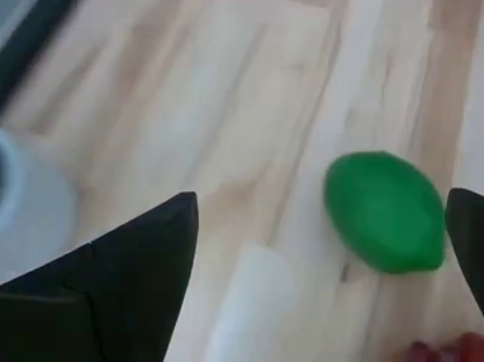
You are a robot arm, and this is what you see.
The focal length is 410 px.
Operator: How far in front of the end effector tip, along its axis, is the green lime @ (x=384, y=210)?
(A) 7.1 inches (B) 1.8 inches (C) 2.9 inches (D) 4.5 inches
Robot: (D) 4.5 inches
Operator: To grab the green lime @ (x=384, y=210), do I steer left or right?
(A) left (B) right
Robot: (B) right
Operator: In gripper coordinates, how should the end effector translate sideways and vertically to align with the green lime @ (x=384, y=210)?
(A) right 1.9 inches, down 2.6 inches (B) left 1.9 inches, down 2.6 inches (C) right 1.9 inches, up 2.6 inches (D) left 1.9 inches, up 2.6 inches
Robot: (A) right 1.9 inches, down 2.6 inches
